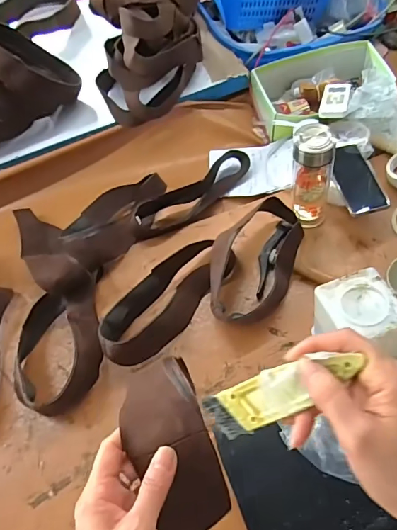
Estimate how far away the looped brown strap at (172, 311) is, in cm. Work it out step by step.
Opposite edges: (102, 345), (213, 240)
Physical span parallel to the image plane ~ 26.6 cm
Span in the image = sqrt((213 - 102)**2 + (345 - 240)**2) = 153 px
Focal length ~ 430 px
Distance from the camera = focal length * physical span / span in the image = 430 * 26.6 / 153 = 74.8 cm
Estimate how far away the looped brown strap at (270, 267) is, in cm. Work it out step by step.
Opposite edges: (271, 196), (234, 324)
Physical span parallel to the image plane ~ 23.7 cm
Span in the image = sqrt((271 - 234)**2 + (324 - 196)**2) = 133 px
Distance from the camera = focal length * physical span / span in the image = 430 * 23.7 / 133 = 76.6 cm
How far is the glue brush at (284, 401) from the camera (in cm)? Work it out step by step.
Opposite edges: (207, 419), (363, 357)
Physical span parallel to the image plane ~ 12.2 cm
Span in the image = sqrt((363 - 207)**2 + (419 - 357)**2) = 168 px
Distance from the camera = focal length * physical span / span in the image = 430 * 12.2 / 168 = 31.2 cm
